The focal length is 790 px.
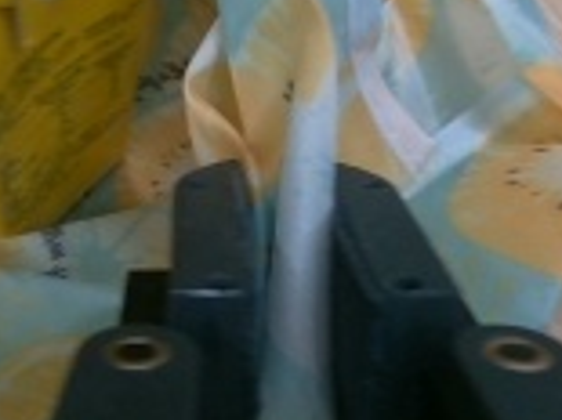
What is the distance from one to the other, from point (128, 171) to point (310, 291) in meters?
0.116

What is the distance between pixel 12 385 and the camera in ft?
0.558

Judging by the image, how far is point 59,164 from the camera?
0.160 metres

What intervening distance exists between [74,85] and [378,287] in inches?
3.17

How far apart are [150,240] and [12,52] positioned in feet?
0.273

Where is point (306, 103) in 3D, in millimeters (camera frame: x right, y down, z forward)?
(3, -13, 96)

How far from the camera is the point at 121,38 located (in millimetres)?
137

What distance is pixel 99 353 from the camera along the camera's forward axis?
68mm

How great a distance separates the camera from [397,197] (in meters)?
0.094

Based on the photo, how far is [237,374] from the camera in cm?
7.6

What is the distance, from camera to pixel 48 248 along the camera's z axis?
17.5 cm

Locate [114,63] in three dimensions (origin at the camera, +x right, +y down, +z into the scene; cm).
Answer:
(-3.1, -2.7, 14.1)

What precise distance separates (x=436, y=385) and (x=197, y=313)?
23mm

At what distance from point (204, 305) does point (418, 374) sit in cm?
2.1

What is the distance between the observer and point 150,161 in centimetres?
19.7

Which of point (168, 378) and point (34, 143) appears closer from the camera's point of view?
point (168, 378)

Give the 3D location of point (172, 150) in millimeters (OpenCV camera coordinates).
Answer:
(-28, -15, 200)

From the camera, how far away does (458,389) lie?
0.220ft

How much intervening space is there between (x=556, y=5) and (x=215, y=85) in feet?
0.571
